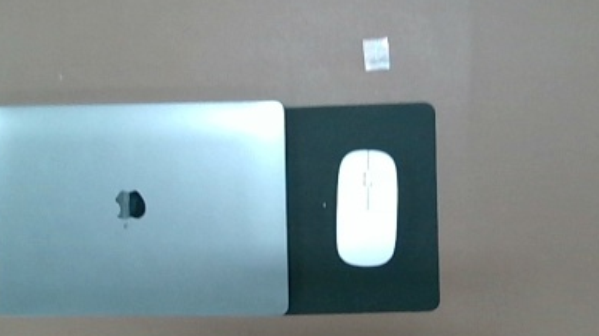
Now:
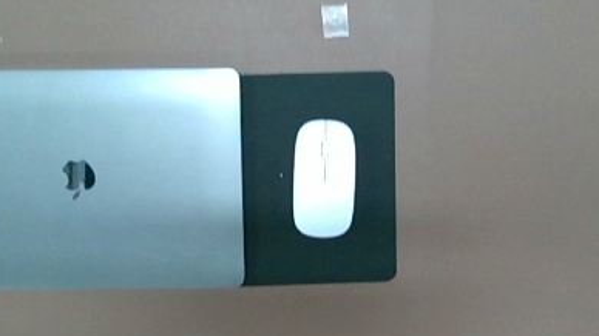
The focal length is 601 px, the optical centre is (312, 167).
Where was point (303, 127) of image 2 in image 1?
[346, 157]
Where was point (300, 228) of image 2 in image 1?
[343, 257]
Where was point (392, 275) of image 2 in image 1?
[435, 305]
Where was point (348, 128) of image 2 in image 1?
[390, 158]
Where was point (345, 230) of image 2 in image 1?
[387, 259]
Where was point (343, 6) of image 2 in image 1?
[384, 40]
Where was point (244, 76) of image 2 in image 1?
[289, 108]
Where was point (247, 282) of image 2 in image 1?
[291, 311]
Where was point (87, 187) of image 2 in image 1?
[137, 216]
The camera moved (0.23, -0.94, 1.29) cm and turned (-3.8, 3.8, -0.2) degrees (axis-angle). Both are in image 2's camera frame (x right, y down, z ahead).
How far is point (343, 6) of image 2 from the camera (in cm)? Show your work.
Match in image 1: (384, 40)
Lens distortion: small
With the camera's turn undone = (384, 40) rotated by (3.8, -3.8, 0.2) degrees = (345, -1)
Disparity in y = -1 - 6 = -7 px, too small to triangulate
Depth by eye ≈ 56.4 cm
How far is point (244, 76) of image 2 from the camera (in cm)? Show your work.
Match in image 1: (289, 108)
Lens distortion: small
With the camera's turn undone = (289, 108) rotated by (3.8, -3.8, 0.2) degrees = (249, 67)
Disparity in y = 67 - 76 = -9 px, too small to triangulate
Depth by eye ≈ 56.7 cm
